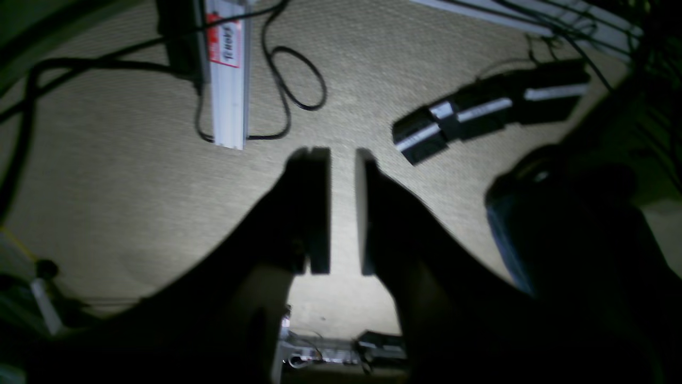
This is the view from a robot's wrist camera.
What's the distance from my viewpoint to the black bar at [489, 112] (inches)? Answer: About 24 in.
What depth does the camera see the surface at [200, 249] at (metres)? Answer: The depth is 0.99 m.
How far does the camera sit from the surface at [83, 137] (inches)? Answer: The camera is 28 in from the surface at [83, 137].
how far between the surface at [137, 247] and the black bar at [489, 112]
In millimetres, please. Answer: 1129 mm
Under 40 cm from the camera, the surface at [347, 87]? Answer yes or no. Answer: no
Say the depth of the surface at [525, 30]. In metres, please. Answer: That's 0.51 m.
